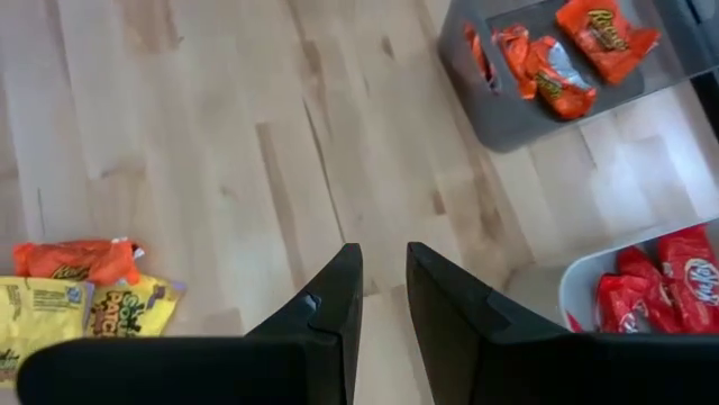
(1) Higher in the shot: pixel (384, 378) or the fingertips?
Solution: the fingertips
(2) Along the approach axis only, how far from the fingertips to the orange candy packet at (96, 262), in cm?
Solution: 11.9 cm
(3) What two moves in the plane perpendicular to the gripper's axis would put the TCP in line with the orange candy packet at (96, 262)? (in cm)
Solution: left 18.8 cm and down 7.1 cm
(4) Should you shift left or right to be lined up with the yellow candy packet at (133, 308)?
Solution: left
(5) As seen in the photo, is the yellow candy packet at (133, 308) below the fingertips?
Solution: yes
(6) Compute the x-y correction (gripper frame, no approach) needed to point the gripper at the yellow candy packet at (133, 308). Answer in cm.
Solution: left 16.6 cm and down 10.3 cm
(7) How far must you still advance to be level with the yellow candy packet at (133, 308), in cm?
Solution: 11.2 cm
